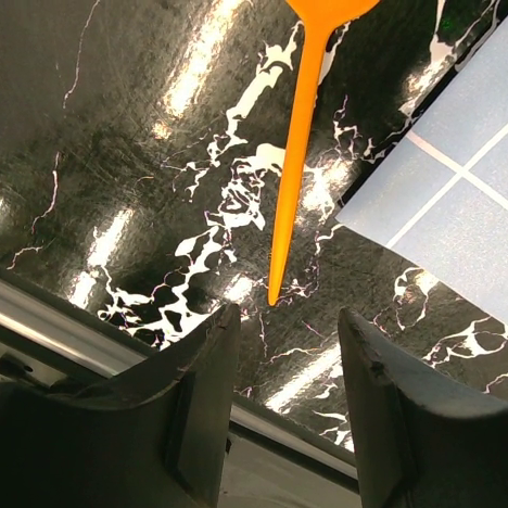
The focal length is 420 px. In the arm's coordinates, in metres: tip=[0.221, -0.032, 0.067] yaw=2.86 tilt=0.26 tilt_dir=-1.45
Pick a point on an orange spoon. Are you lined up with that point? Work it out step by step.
Orange spoon: pixel (322, 21)
Going straight down, the gripper lands at: (304, 231)
Gap right in the picture ≈ 0.004 m
Gap up in the picture ≈ 0.088 m
Picture right, in the arm's axes = (cos(yaw), sin(yaw)) = (cos(2.86), sin(2.86)) = (-0.961, 0.278)
Picture up, in the arm's axes = (-sin(yaw), cos(yaw)) = (-0.278, -0.961)
Move = gap right · picture right + gap up · picture up = 0.004 · (-0.961, 0.278) + 0.088 · (-0.278, -0.961) = (-0.028, -0.083) m
New position = tip + move = (0.221, -0.032) + (-0.028, -0.083) = (0.193, -0.115) m
Length of the move = √((-0.028)² + (-0.083)²) = 0.088 m
Lined up (within 0.02 m)? 0.088 ≥ 0.02, so no
